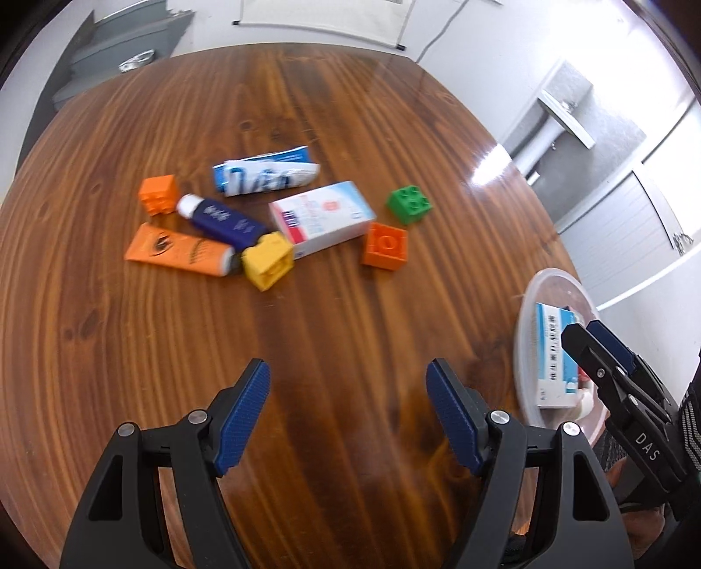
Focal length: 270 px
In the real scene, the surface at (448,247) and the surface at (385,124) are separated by 19.4cm, point to point.
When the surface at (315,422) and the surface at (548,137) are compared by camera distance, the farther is the surface at (548,137).
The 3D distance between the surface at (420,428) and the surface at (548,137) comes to 223.0cm.
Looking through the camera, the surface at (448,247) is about 23.5cm away.
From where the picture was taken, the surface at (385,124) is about 29.8cm away.
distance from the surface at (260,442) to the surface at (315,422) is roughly 3.8cm
